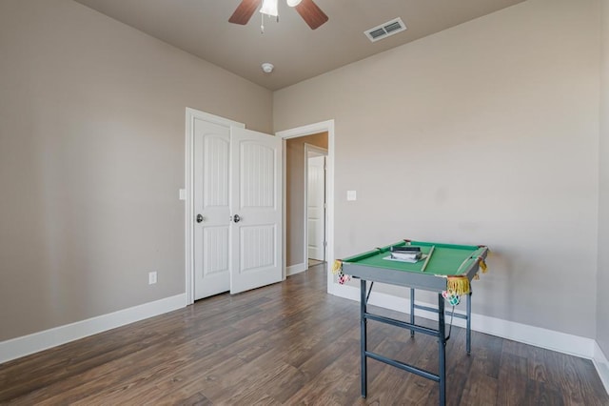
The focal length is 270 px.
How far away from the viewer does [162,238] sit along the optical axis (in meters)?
2.91

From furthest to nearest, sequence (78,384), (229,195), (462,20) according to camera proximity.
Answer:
(229,195)
(462,20)
(78,384)

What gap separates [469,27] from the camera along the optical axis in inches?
100

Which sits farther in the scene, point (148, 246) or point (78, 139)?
point (148, 246)

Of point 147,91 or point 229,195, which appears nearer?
point 147,91

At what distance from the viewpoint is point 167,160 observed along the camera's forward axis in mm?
2961

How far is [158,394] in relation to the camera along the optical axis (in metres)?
1.67

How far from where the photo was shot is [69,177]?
2309 millimetres

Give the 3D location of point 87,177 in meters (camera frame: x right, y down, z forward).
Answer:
(-1.91, -0.22, 2.40)

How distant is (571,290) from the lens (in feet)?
6.92

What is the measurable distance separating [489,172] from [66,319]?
3850mm

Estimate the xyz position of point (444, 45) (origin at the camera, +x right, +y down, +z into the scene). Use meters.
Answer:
(1.38, -1.55, 2.69)

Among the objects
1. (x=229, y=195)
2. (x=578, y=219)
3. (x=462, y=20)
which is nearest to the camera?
(x=578, y=219)

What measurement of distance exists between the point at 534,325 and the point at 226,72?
164 inches

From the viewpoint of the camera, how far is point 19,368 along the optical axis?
75.9 inches

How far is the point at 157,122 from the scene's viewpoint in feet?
9.47

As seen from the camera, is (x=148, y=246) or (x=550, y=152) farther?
(x=148, y=246)

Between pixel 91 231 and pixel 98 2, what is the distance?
1.97 metres

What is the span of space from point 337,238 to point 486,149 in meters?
1.83

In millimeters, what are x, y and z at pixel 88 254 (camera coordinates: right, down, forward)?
(-1891, 455, 2400)

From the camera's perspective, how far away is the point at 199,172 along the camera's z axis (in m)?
3.23

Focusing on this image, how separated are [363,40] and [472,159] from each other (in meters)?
1.64

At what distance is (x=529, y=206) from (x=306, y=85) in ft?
9.57
